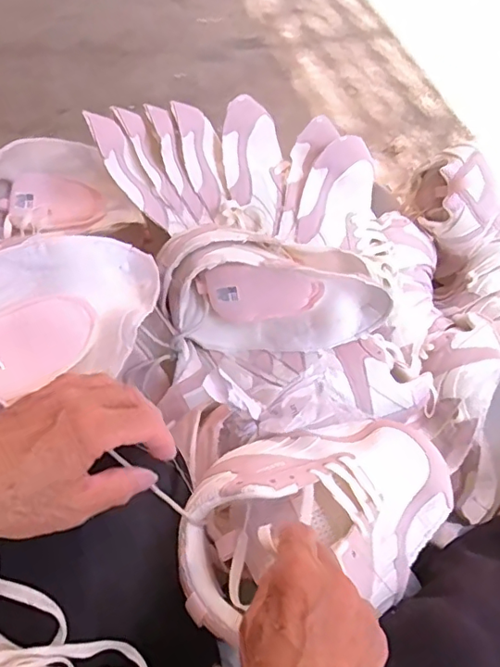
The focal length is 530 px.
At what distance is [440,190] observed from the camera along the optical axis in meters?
0.784

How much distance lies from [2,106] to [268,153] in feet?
2.360

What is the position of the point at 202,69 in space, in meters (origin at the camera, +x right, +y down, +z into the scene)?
(-0.108, -0.597, 1.206)

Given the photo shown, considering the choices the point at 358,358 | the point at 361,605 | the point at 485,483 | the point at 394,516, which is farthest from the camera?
the point at 485,483

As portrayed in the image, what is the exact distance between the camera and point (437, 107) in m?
1.239

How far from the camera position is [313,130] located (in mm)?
639

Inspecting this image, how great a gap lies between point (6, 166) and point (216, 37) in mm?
787

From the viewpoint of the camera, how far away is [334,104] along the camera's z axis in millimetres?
1204

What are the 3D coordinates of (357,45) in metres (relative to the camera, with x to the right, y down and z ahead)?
(0.273, -0.728, 1.346)

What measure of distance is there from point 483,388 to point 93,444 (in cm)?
55.3

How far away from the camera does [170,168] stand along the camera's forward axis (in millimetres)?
583

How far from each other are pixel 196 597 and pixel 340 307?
0.335 meters

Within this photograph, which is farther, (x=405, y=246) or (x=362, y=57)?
(x=362, y=57)

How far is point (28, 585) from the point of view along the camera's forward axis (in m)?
0.333

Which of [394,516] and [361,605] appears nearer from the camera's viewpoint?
[361,605]

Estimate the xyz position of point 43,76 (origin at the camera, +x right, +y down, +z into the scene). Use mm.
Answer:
(-431, -535, 1107)

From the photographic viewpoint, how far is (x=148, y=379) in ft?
1.953

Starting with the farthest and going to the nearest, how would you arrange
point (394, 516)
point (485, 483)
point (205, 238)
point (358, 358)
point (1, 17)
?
point (1, 17) → point (485, 483) → point (358, 358) → point (205, 238) → point (394, 516)

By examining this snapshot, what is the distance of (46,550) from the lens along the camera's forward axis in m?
0.347

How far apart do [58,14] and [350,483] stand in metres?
1.285

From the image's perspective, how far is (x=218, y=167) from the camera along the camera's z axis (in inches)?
23.86

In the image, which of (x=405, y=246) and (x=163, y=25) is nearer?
(x=405, y=246)

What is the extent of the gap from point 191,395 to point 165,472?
0.189 metres
